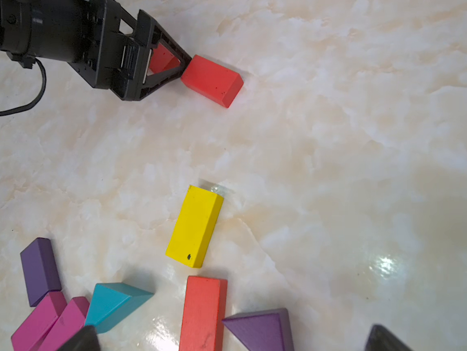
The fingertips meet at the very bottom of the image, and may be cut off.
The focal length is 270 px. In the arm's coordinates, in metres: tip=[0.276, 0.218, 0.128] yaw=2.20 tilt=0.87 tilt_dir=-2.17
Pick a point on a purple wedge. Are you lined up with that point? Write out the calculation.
Purple wedge: pixel (266, 344)
Spot straight below the gripper: (285, 321)
Offset right in the image ~ -0.012 m
Offset up in the image ~ -0.013 m
Image right, in the arm's axes = (cos(yaw), sin(yaw)) = (cos(2.20), sin(2.20)) = (-0.589, 0.808)
Image up, in the arm's axes = (-sin(yaw), cos(yaw)) = (-0.808, -0.589)
Move = offset right * image right + offset up * image up = -0.012 * (-0.589, 0.808) + (-0.013) * (-0.808, -0.589) = (0.018, -0.002) m
Target = tip + move = (0.276, 0.218) + (0.018, -0.002) = (0.294, 0.216) m
Distance to move = sqrt(0.018**2 + (-0.002)**2) = 0.018 m
Lined up (within 0.02 m)? 0.018 < 0.02, so yes
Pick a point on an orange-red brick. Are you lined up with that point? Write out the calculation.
Orange-red brick: pixel (202, 322)
Spot straight below the gripper: (285, 321)
Offset right in the image ~ -0.065 m
Offset up in the image ~ -0.004 m
Image right, in the arm's axes = (cos(yaw), sin(yaw)) = (cos(2.20), sin(2.20)) = (-0.589, 0.808)
Image up, in the arm's axes = (-sin(yaw), cos(yaw)) = (-0.808, -0.589)
Move = offset right * image right + offset up * image up = -0.065 * (-0.589, 0.808) + (-0.004) * (-0.808, -0.589) = (0.042, -0.050) m
Target = tip + move = (0.276, 0.218) + (0.042, -0.050) = (0.318, 0.168) m
Distance to move = sqrt(0.042**2 + (-0.050)**2) = 0.065 m
Lined up (within 0.02 m)? 0.065 >= 0.02, so no
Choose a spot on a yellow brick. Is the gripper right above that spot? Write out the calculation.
Yellow brick: pixel (194, 227)
Spot straight below the gripper: (285, 321)
Offset right in the image ~ -0.075 m
Offset up in the image ~ 0.064 m
Image right, in the arm's axes = (cos(yaw), sin(yaw)) = (cos(2.20), sin(2.20)) = (-0.589, 0.808)
Image up, in the arm's axes = (-sin(yaw), cos(yaw)) = (-0.808, -0.589)
Move = offset right * image right + offset up * image up = -0.075 * (-0.589, 0.808) + 0.064 * (-0.808, -0.589) = (-0.008, -0.098) m
Target = tip + move = (0.276, 0.218) + (-0.008, -0.098) = (0.268, 0.120) m
Distance to move = sqrt((-0.008)**2 + (-0.098)**2) = 0.098 m
Lined up (within 0.02 m)? 0.098 >= 0.02, so no
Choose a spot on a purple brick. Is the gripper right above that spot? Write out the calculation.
Purple brick: pixel (40, 270)
Spot straight below the gripper: (285, 321)
Offset right in the image ~ -0.255 m
Offset up in the image ~ 0.034 m
Image right, in the arm's axes = (cos(yaw), sin(yaw)) = (cos(2.20), sin(2.20)) = (-0.589, 0.808)
Image up, in the arm's axes = (-sin(yaw), cos(yaw)) = (-0.808, -0.589)
Move = offset right * image right + offset up * image up = -0.255 * (-0.589, 0.808) + 0.034 * (-0.808, -0.589) = (0.123, -0.226) m
Target = tip + move = (0.276, 0.218) + (0.123, -0.226) = (0.399, -0.008) m
Distance to move = sqrt(0.123**2 + (-0.226)**2) = 0.257 m
Lined up (within 0.02 m)? 0.257 >= 0.02, so no
